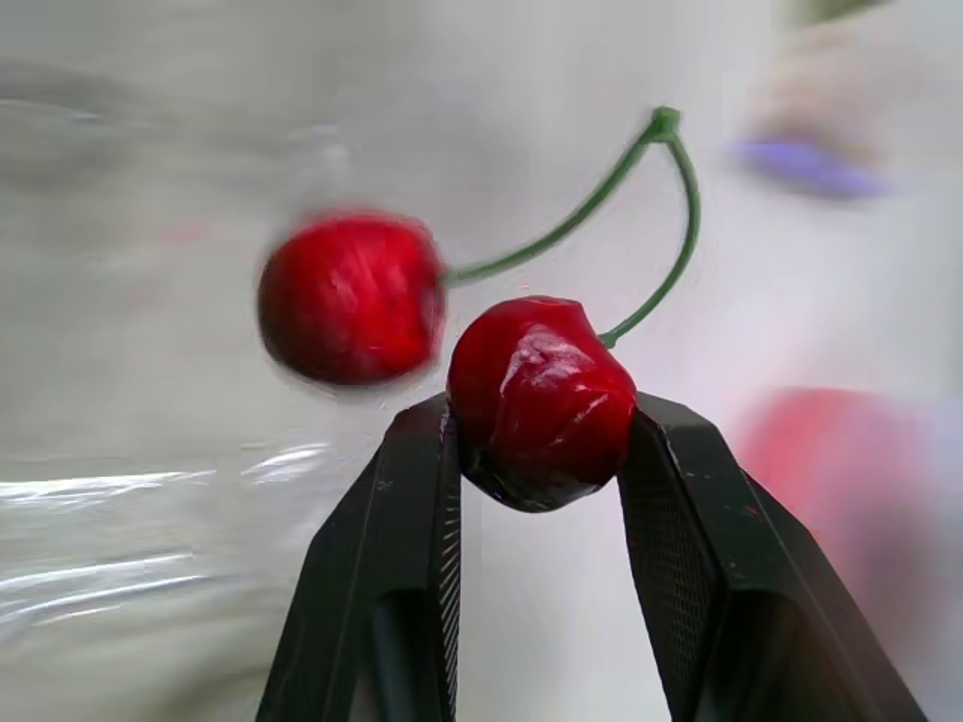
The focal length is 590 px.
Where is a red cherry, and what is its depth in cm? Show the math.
Position in the image: (539, 394)
Opposite edges: (523, 297), (563, 504)
Size in the image = √((563 − 523)² + (504 − 297)²) = 211 px
Physical size ≈ 3.2 cm
Depth = focal length × physical size / size in the image = 590 × 3.2 / 211 = 8.9 cm
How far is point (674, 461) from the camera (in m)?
0.071
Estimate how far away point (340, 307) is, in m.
0.088
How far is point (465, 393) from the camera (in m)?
0.087
